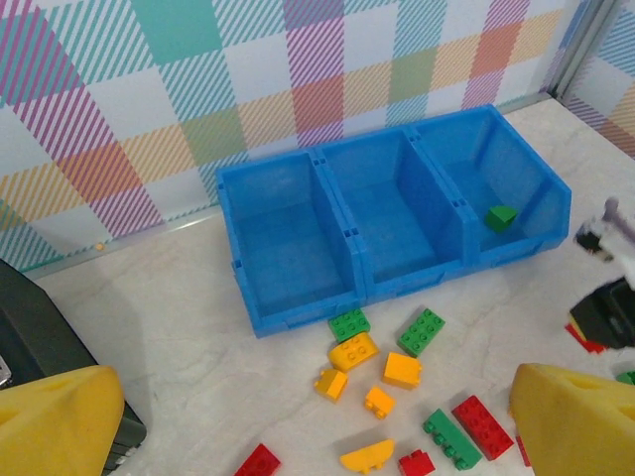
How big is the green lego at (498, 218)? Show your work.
Real size ~ 4.2 cm
Edges: (491, 229), (507, 206)
Apparent size = sqrt((507 - 491)**2 + (229 - 206)**2) = 28 px
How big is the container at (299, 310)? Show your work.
Real size ~ 45.5 cm
Edges: (232, 255), (548, 167)
Apparent size = sqrt((548 - 232)**2 + (255 - 167)**2) = 328 px
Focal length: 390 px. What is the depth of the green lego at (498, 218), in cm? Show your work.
Distance = focal length * real size / apparent size = 390 * 4.2 / 28 = 58.5 cm
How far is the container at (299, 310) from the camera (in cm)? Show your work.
Distance = focal length * real size / apparent size = 390 * 45.5 / 328 = 54.1 cm
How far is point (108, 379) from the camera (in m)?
0.089
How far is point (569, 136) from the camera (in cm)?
74.4
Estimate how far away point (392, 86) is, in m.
0.670
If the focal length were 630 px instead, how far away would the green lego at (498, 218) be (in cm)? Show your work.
Distance = focal length * real size / apparent size = 630 * 4.2 / 28 = 94.5 cm
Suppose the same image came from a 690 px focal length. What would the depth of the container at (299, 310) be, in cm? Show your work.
Distance = focal length * real size / apparent size = 690 * 45.5 / 328 = 95.7 cm
